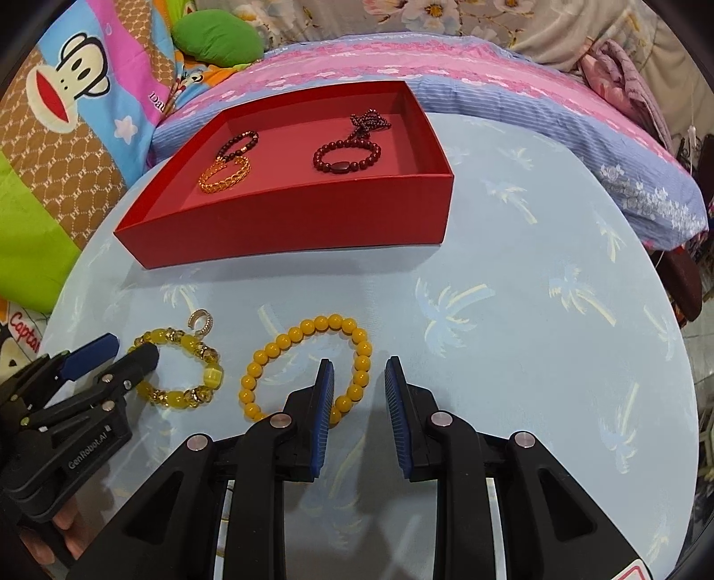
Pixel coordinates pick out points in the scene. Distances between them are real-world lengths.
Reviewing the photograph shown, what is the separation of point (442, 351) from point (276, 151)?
26.4cm

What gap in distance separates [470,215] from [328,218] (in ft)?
0.329

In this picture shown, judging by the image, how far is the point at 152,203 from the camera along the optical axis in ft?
0.615

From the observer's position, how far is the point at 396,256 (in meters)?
0.163

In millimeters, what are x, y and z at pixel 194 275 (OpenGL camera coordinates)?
(-118, 18, -174)

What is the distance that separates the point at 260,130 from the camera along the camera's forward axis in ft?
0.996

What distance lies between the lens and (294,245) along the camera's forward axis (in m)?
0.167

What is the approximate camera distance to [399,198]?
135 millimetres

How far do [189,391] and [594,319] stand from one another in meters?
0.241

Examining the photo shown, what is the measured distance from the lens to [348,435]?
0.113 meters

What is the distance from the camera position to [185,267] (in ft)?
0.593

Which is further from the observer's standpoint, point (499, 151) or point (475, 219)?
point (499, 151)

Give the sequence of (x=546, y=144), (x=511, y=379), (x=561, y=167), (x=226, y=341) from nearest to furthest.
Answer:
(x=511, y=379) → (x=226, y=341) → (x=561, y=167) → (x=546, y=144)

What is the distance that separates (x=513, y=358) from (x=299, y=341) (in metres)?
0.111

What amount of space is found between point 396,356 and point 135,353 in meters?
0.149

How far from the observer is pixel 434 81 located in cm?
29.1

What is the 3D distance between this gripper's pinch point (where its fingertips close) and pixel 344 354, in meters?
0.014

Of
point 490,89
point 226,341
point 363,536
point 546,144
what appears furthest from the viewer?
point 490,89

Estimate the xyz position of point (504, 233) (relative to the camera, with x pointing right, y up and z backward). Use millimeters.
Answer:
(99, 45, -166)

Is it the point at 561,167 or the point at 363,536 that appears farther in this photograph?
the point at 561,167

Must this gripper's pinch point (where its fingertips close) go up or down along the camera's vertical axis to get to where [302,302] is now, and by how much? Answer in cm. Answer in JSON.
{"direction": "up", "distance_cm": 3.5}

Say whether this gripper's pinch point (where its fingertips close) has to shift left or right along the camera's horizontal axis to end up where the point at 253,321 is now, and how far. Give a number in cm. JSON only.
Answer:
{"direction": "left", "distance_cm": 6.1}

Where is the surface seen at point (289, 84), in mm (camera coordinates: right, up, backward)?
(-112, 352, -339)

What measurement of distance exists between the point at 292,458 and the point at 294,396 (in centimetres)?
3.0

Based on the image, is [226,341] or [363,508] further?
[226,341]

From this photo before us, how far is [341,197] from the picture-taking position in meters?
0.135

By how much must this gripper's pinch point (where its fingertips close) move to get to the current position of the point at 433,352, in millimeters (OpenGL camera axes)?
(35, 11, -1)
